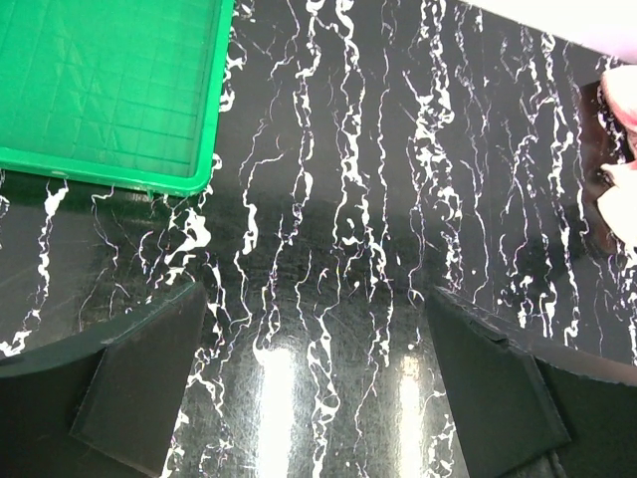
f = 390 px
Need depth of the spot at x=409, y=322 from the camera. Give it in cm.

42.7

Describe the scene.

Two dark gripper fingers reach in from the bottom corners over a glossy black surface with white marble-like veins. A green plastic tray sits at the top left, and soft-looking pink material is partly visible at the right edge. Something white and pale pink cuts across the top right corner, and bright light reflects off the surface near the bottom.

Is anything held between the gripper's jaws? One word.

No

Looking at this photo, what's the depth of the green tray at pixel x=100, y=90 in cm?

37.6

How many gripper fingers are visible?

There are two gripper fingers visible.

